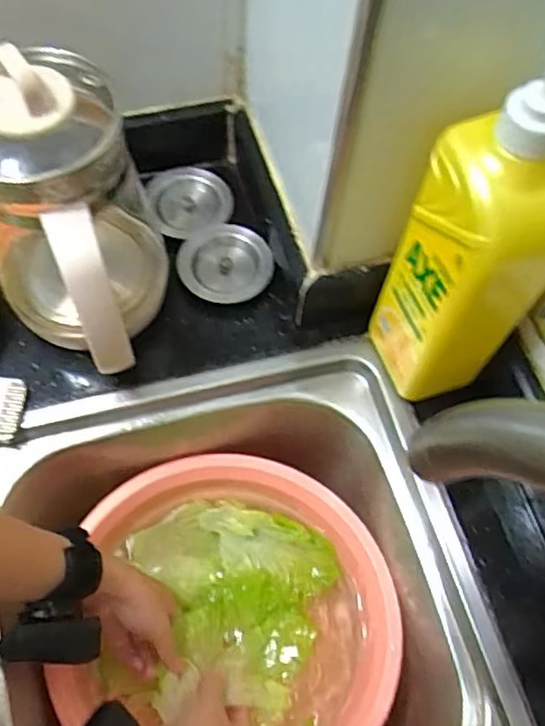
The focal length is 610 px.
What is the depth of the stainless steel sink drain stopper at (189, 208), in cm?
58.5
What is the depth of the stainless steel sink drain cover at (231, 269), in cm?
56.2
